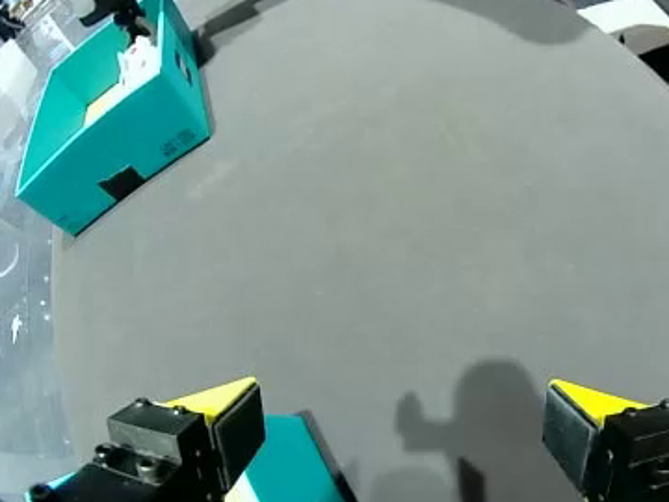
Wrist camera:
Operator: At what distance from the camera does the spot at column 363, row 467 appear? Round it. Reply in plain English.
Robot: Roughly 12in.
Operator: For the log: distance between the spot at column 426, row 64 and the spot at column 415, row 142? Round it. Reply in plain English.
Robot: It comes to 6in.
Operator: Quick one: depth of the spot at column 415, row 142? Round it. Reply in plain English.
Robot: 17in, roughly.
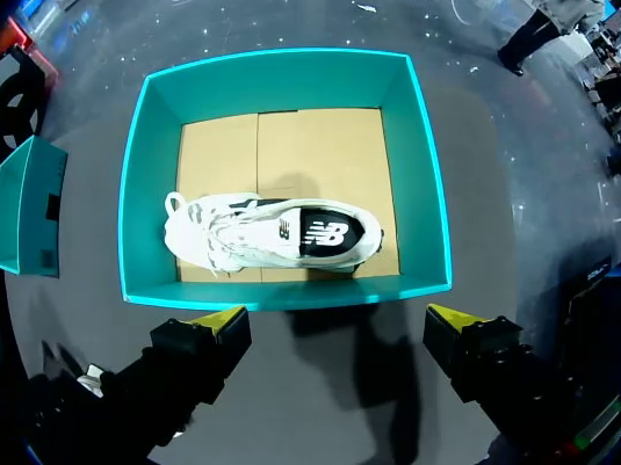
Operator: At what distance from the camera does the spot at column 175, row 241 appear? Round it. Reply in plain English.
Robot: Roughly 12in.
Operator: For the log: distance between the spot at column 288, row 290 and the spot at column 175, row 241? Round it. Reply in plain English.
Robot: It comes to 7in.
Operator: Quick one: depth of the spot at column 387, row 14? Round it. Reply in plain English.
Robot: 39in, roughly.
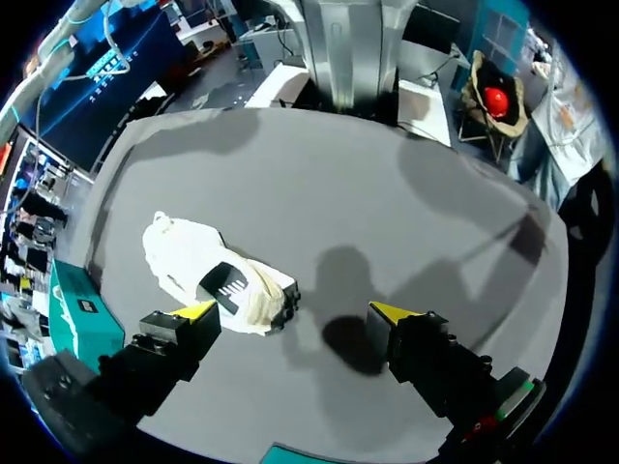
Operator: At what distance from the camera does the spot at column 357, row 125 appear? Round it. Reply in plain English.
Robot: Roughly 14in.
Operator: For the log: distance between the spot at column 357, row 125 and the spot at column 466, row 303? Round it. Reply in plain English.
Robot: It comes to 14in.
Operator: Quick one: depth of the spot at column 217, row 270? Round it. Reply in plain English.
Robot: 10in, roughly.
